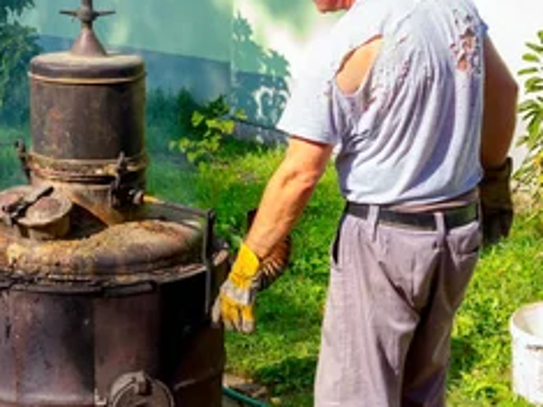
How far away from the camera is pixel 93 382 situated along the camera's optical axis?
3537mm

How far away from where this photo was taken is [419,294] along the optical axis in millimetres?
3481

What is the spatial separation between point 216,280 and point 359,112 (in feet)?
2.77

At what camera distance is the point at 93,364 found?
352 centimetres

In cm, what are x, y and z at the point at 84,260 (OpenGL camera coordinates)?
(-64, -19, -348)

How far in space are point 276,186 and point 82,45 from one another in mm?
949

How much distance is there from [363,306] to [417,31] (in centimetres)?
91

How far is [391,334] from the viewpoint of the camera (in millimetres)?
3489

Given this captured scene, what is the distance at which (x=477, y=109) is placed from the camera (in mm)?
3439

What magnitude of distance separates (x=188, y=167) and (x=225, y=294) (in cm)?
545

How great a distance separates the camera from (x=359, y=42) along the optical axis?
3276 millimetres

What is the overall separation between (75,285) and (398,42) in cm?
132

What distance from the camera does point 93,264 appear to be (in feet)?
11.4

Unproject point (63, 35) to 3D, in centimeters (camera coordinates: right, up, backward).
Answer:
(-244, 196, -1198)

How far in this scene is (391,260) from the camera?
3426 millimetres

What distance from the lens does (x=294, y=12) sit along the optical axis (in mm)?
9593

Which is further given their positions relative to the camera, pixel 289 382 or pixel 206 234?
pixel 289 382

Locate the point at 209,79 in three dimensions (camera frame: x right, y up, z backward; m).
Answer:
(-0.65, 1.28, -10.68)

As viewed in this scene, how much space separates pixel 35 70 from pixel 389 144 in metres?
1.26
